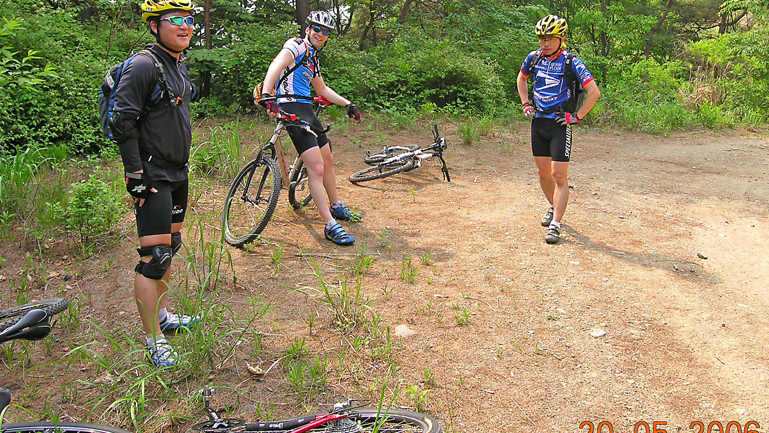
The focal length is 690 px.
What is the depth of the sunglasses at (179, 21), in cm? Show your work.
Endpoints: (160, 19), (194, 19)
Real size ≈ 16.2 cm
Size in pixels = 194 − 160 = 34 px
Distance = focal length × real size ÷ size in pixels = 690 × 16.2 ÷ 34 = 328.8 cm
